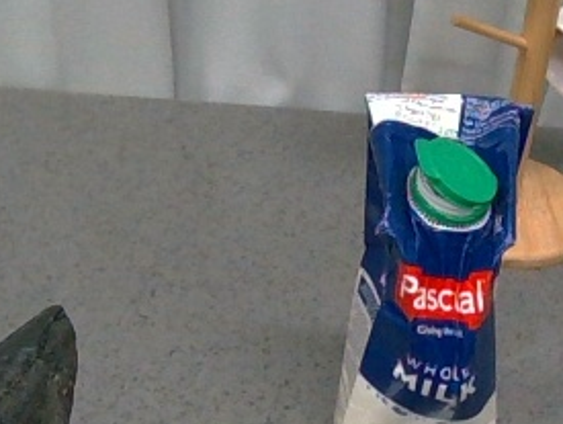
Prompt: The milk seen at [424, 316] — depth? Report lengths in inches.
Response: about 11.3 inches

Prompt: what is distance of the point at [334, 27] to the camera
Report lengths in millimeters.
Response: about 672 millimeters

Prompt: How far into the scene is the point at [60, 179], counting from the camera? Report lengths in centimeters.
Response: about 62.4 centimeters

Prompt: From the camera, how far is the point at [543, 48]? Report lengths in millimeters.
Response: about 510 millimeters

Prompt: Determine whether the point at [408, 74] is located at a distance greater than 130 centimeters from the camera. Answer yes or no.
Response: no

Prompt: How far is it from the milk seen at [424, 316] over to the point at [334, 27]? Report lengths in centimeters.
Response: about 42.9 centimeters

